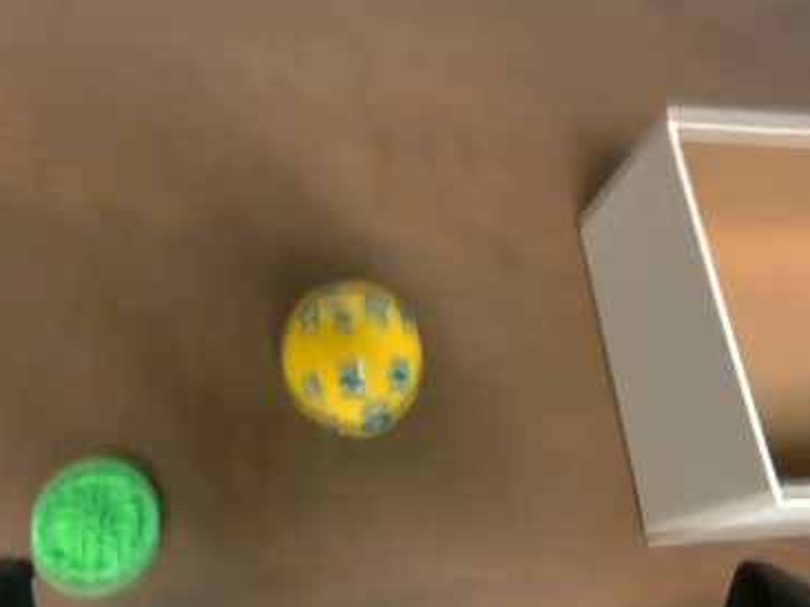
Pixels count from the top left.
The direction from the ball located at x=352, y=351 to the green disc in the image: down or up? Format: JSON
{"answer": "down"}
Across the image, toward the ball, which way does the green disc need to go? Left or right? Format: JSON
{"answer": "right"}
Is the ball narrow enough to go between the gripper's fingers at their full opening of 13 cm? Format: JSON
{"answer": true}
